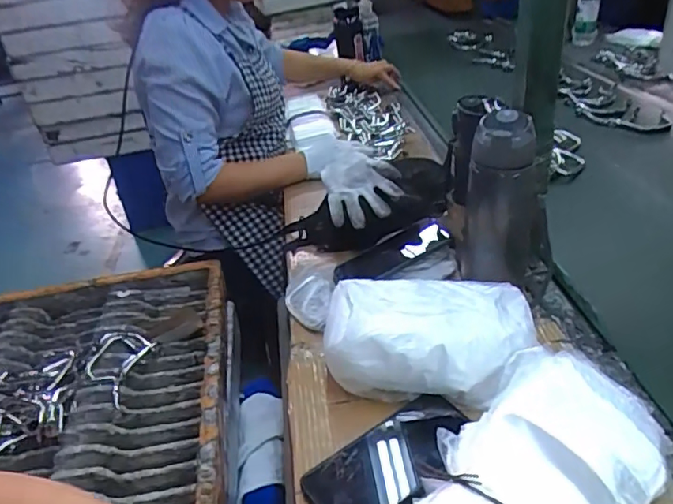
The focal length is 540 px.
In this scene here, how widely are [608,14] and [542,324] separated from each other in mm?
1539

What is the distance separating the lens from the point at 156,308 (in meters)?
0.954

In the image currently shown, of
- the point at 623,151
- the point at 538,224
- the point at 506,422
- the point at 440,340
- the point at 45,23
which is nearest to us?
the point at 506,422

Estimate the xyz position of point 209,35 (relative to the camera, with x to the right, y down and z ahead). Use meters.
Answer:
(-0.227, -0.387, 0.960)

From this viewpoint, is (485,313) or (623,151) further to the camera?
(623,151)

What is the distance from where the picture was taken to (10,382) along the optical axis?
0.790 meters

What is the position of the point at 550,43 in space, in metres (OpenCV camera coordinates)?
(0.234, -0.227, 0.585)

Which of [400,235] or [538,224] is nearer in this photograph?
[538,224]

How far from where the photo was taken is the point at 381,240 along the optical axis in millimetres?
803

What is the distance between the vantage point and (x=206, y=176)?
990mm

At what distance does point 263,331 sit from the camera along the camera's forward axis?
133.8 centimetres

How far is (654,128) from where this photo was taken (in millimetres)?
1063

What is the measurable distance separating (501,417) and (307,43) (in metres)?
1.613

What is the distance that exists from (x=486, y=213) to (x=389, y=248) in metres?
0.231

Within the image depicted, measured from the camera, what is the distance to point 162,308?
0.953 metres

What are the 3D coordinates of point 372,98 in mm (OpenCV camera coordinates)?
(90, -384, 1350)

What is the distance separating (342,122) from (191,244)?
45.1 centimetres

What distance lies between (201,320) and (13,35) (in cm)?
177.5

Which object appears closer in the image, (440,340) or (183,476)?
(440,340)

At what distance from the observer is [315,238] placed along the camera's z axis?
86.3 cm

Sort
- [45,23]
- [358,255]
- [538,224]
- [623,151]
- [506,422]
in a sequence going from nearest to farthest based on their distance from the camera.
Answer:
[506,422] → [538,224] → [358,255] → [623,151] → [45,23]

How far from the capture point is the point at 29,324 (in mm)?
918

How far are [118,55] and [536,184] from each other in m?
1.727
